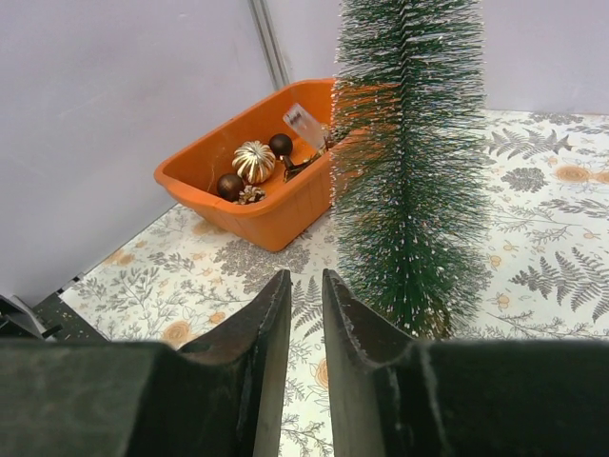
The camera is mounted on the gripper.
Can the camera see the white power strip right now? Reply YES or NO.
NO
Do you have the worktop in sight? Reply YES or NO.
YES
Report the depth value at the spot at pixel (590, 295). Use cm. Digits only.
37.0
